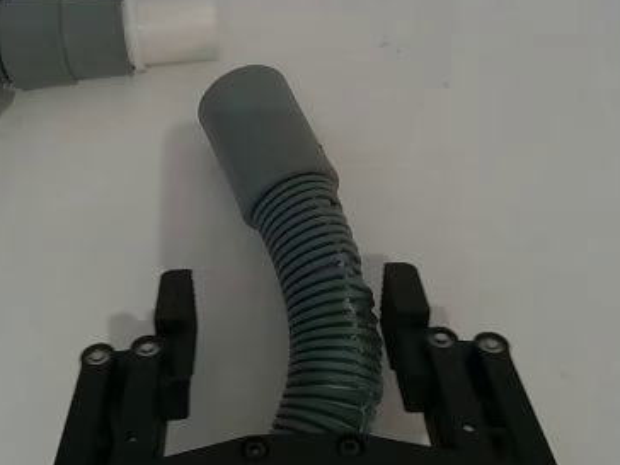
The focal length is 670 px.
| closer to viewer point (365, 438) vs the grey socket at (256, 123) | point (365, 438) |
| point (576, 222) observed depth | 18.4 cm |
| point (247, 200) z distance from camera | 16.2 cm |
